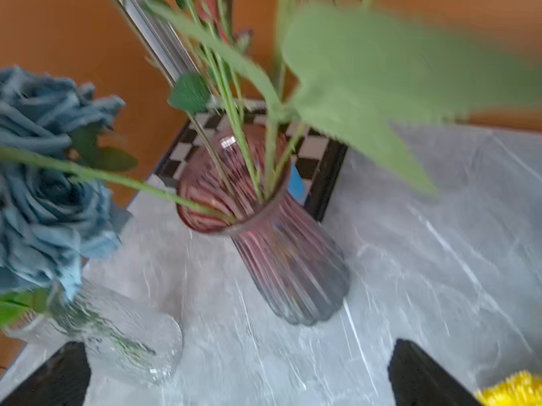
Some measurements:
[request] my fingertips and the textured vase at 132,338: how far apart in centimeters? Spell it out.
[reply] thirty-three centimetres
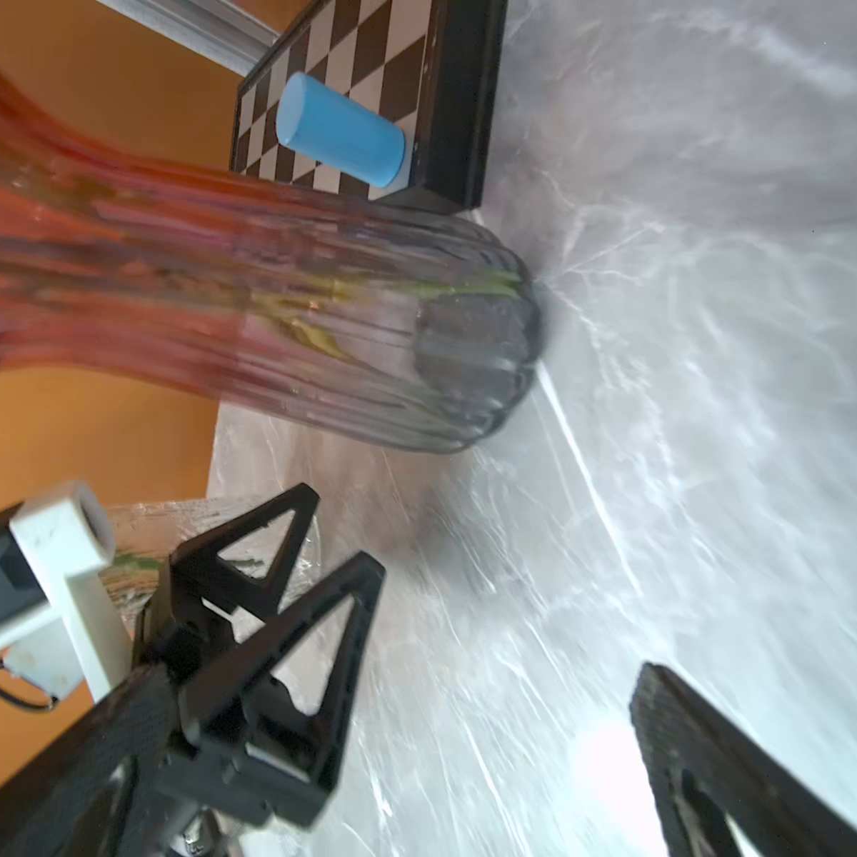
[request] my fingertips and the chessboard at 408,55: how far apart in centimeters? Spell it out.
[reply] twenty-seven centimetres
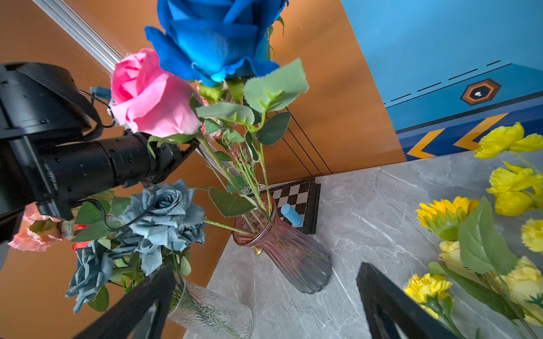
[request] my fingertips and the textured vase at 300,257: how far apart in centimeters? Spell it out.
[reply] thirty centimetres
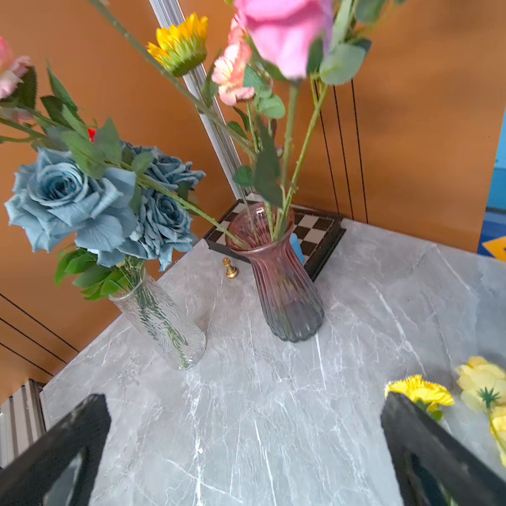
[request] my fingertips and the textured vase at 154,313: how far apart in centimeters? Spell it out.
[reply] thirty-nine centimetres
